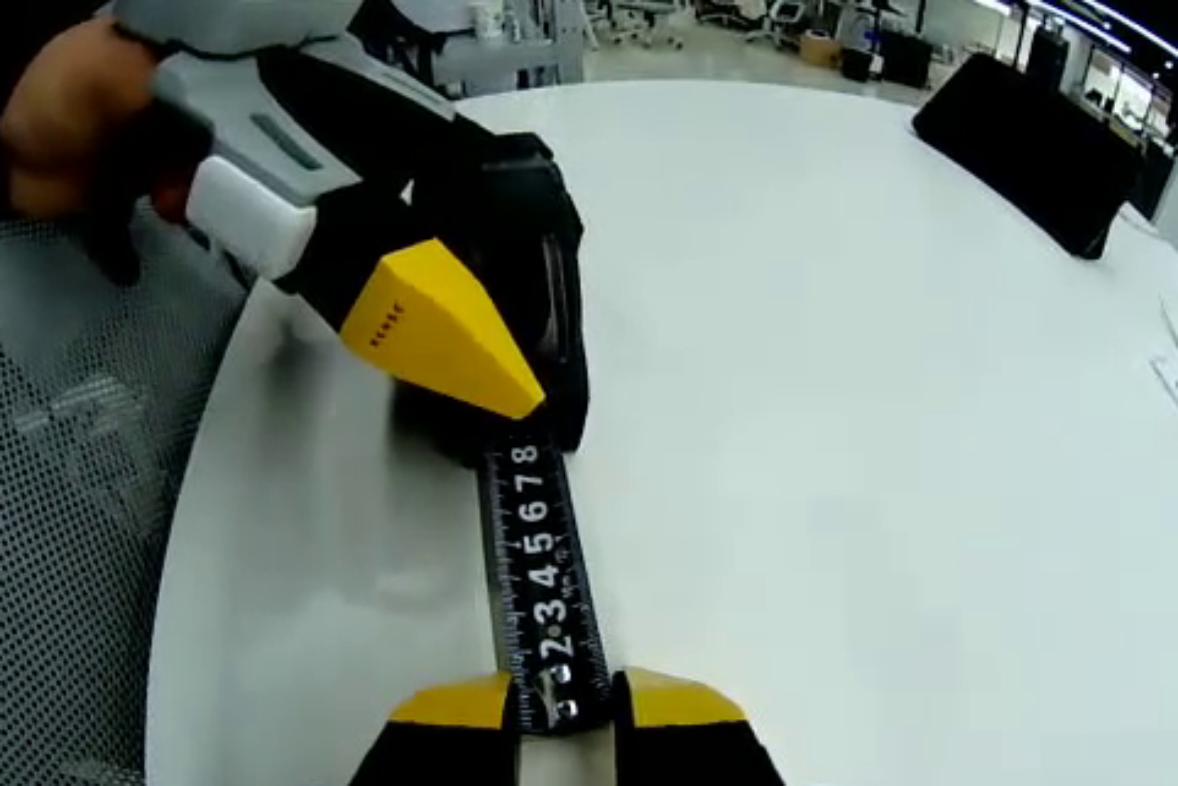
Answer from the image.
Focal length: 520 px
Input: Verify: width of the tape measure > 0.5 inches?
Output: yes
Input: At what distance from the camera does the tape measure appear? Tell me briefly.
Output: The distance from the camera to the tape measure is 4.8 inches.
